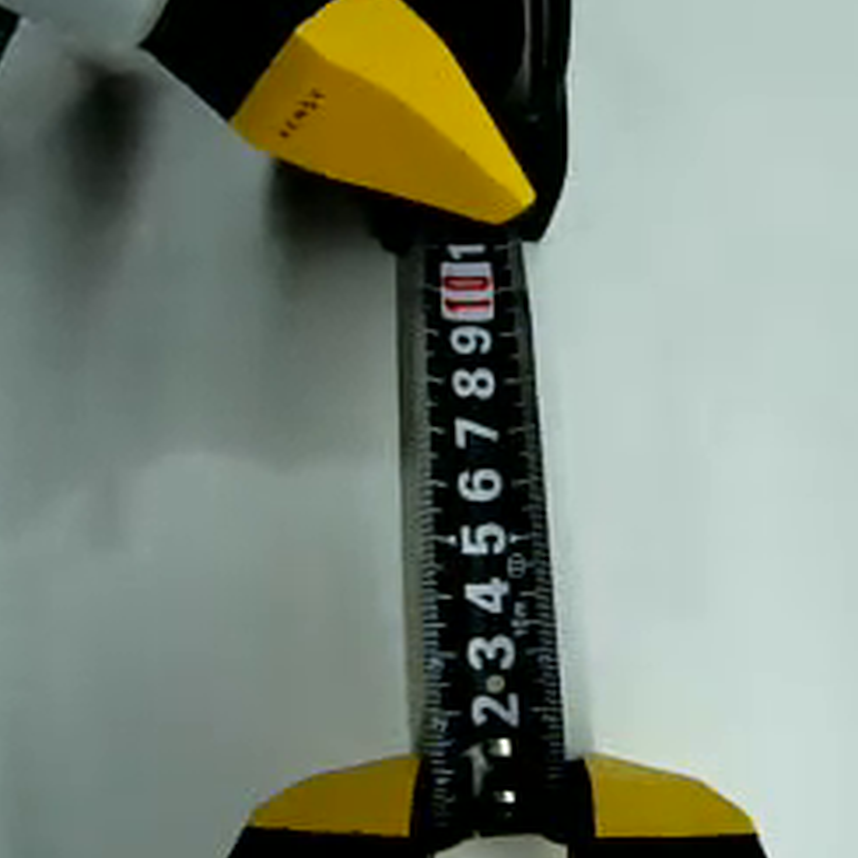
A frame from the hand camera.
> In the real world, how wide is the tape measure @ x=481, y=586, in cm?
2.4
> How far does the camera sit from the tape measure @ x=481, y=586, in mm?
120
